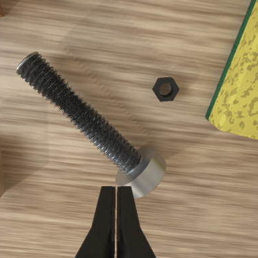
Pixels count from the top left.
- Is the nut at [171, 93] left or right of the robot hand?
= right
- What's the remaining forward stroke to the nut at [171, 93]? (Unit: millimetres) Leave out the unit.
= 73
